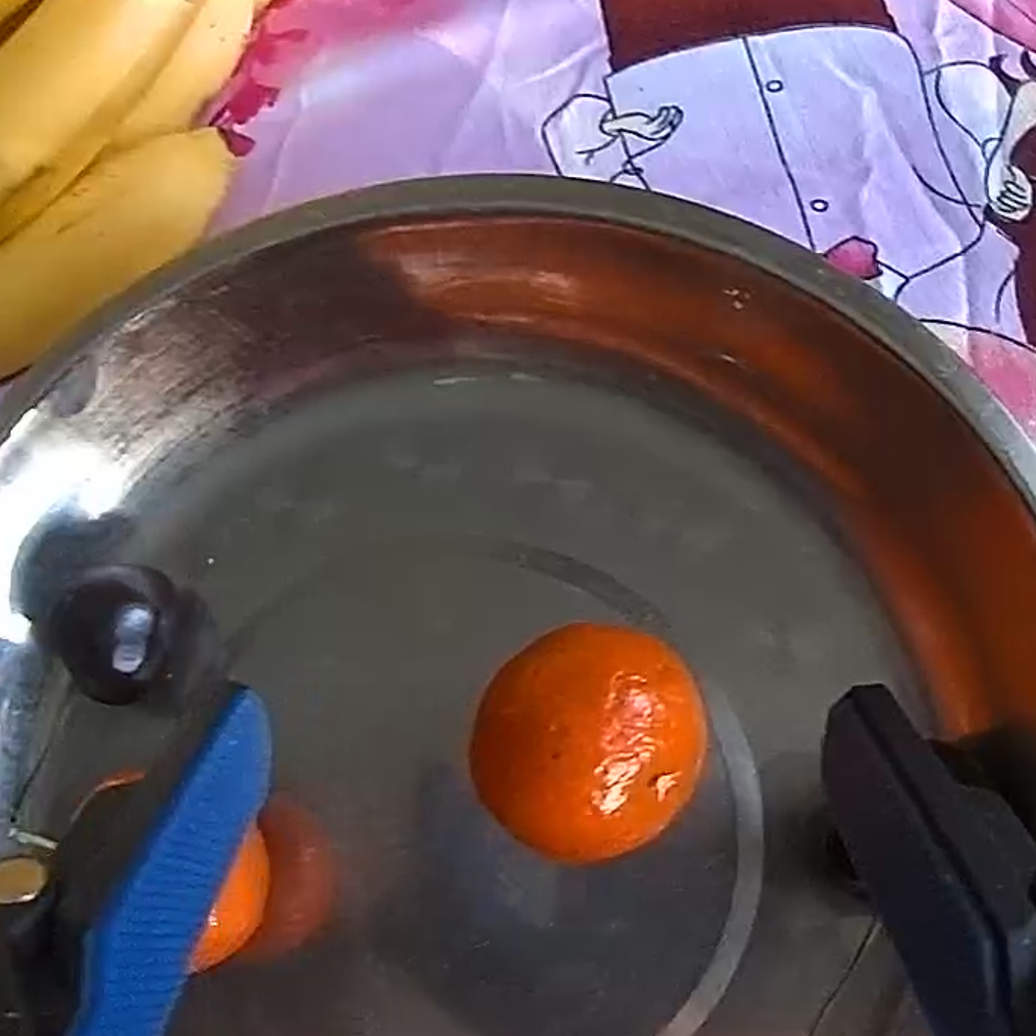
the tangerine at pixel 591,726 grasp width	3.5 cm
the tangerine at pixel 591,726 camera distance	12.6 cm
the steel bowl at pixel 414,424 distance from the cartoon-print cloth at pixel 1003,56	17.6 cm
